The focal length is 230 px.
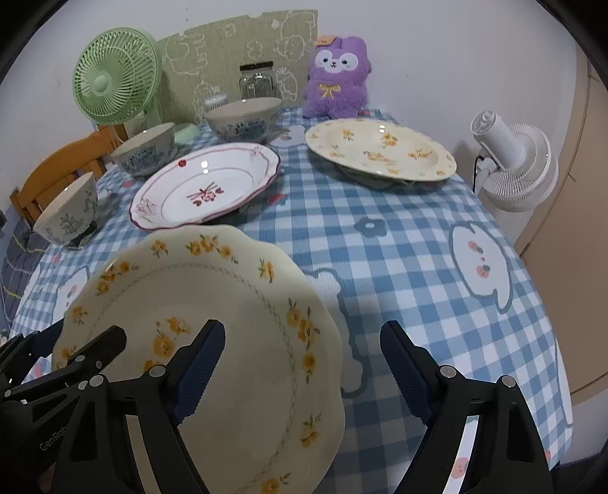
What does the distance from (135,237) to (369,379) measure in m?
0.265

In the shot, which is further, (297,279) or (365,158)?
(365,158)

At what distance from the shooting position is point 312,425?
87mm

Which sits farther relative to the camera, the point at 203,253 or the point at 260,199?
the point at 260,199

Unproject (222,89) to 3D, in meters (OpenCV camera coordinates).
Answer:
(-0.194, -0.423, 0.436)

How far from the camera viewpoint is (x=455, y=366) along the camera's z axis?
0.120 m

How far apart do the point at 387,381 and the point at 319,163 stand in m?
0.266

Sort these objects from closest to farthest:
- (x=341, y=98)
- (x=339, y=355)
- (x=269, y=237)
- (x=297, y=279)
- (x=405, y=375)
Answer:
(x=405, y=375), (x=339, y=355), (x=297, y=279), (x=269, y=237), (x=341, y=98)

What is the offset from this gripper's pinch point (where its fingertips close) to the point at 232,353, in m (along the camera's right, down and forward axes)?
(-0.043, 0.019, 0.001)

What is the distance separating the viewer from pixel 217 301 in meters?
0.152

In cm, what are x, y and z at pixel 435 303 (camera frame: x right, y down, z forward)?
(9.9, 3.1, 15.2)

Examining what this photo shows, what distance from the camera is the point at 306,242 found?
0.643 ft

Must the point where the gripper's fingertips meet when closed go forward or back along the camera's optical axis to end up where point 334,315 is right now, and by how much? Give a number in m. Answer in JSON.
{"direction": "forward", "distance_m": 0.023}

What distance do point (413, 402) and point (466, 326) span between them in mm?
104

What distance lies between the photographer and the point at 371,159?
286 mm

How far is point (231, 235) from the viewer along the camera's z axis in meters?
0.156

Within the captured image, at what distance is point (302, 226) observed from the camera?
20.8 centimetres

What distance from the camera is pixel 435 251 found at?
18.2cm

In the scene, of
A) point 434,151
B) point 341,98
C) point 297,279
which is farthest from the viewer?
point 341,98

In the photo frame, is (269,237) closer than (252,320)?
No

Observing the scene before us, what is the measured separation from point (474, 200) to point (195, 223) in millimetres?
316

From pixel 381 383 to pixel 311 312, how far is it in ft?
0.206

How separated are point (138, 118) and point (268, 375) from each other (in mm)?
719

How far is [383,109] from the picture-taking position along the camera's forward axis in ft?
1.618

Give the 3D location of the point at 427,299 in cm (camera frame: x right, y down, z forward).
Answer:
(9.3, 2.8, 15.5)

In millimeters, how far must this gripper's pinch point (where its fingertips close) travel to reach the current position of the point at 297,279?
27

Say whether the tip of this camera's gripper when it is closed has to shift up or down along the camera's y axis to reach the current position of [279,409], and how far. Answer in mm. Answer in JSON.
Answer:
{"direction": "down", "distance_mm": 40}
